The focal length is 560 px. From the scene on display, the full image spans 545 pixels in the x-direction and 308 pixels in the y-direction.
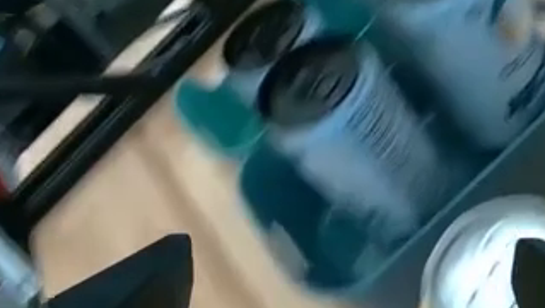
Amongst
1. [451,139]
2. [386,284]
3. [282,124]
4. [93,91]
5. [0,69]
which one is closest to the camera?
[282,124]

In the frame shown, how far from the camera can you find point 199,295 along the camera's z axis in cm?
44.1

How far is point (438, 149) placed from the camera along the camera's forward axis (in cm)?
27.4

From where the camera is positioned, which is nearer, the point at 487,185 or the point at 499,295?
the point at 499,295

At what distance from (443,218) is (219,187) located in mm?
279

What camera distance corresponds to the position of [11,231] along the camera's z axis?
0.652 meters

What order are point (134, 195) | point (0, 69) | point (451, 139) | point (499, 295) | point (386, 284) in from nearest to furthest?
1. point (499, 295)
2. point (386, 284)
3. point (451, 139)
4. point (134, 195)
5. point (0, 69)

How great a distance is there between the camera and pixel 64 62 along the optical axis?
2.957 metres

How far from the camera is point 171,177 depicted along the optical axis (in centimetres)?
55.9

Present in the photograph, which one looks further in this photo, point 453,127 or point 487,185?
point 453,127

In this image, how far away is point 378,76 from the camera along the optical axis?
0.752 feet

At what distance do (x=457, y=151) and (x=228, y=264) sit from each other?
221 mm

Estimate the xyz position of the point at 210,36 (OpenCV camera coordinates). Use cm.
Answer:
(-7.3, -14.1, 67.3)

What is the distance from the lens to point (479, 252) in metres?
0.188

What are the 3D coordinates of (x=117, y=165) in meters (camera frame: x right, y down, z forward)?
(-0.175, 0.013, 0.639)

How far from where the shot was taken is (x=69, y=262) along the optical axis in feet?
1.915

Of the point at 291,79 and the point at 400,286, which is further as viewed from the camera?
the point at 400,286

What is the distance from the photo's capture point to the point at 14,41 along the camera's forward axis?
9.184 ft

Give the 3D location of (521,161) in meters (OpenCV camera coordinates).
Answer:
(0.122, 0.004, 0.264)

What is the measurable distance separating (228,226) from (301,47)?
24.2cm

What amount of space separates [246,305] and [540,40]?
265mm

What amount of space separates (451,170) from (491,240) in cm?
9.5
